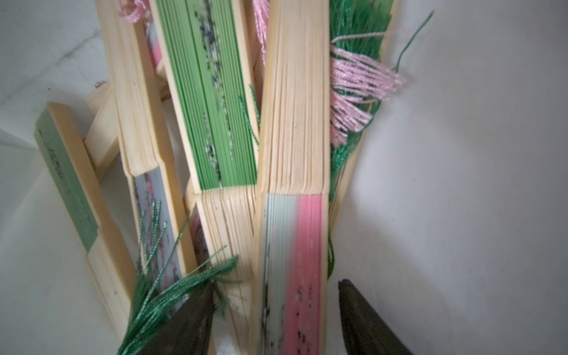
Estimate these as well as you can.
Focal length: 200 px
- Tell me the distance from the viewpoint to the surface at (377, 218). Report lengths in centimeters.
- The distance between the lens and the surface at (377, 218) is 10.6 cm.
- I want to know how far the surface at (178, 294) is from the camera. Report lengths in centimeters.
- The surface at (178, 294) sits 8.9 cm from the camera.
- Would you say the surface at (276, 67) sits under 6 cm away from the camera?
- no
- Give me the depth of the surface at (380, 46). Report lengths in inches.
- From where the picture was taken, the surface at (380, 46) is about 3.6 in away.
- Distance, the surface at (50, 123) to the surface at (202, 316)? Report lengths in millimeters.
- Measured in 3D, the distance from the surface at (50, 123) to the surface at (202, 316) is 136 mm.
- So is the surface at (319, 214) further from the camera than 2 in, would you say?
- yes
